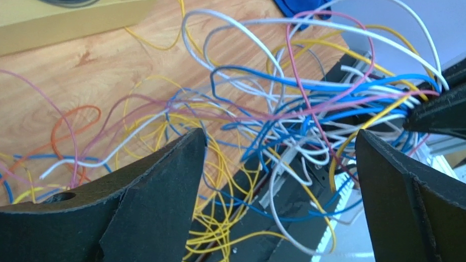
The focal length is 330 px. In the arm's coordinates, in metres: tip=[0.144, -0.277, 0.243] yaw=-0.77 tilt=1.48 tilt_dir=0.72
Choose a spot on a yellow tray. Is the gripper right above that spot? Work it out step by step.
Yellow tray: at (6, 23)
Where the gripper would land: (116, 223)
Offset right in the image ≈ -0.134 m
Offset up in the image ≈ 0.118 m
Image right, in the arm's axes = (cos(yaw), sin(yaw)) = (cos(-0.77), sin(-0.77)) = (0.718, -0.696)
Image up, in the arm's axes = (-sin(yaw), cos(yaw)) = (0.696, 0.718)
Move = offset right · image right + offset up · image up = -0.134 · (0.718, -0.696) + 0.118 · (0.696, 0.718) = (-0.014, 0.178) m
Target = tip + move = (0.144, -0.277) + (-0.014, 0.178) = (0.130, -0.099) m
Distance to move = √((-0.014)² + 0.178²) = 0.179 m
Lined up (within 0.02 m)? 0.179 ≥ 0.02, so no
